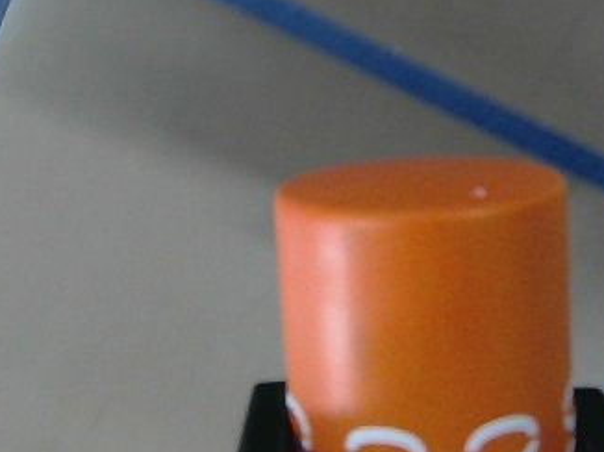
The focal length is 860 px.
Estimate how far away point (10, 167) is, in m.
0.277
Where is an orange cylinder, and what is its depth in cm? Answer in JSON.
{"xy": [425, 263], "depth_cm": 12.5}
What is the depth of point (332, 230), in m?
0.129
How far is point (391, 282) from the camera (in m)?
0.126
